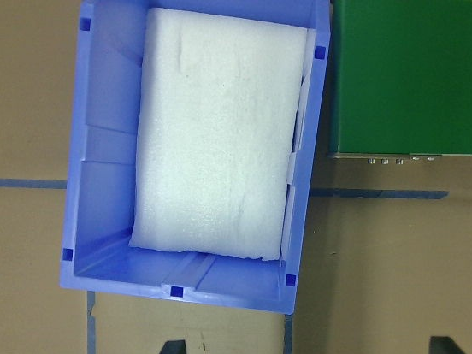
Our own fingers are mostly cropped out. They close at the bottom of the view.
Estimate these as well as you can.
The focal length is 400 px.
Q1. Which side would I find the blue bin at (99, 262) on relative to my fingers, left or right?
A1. Left.

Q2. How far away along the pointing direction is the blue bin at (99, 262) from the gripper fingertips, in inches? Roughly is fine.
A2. 8 inches.

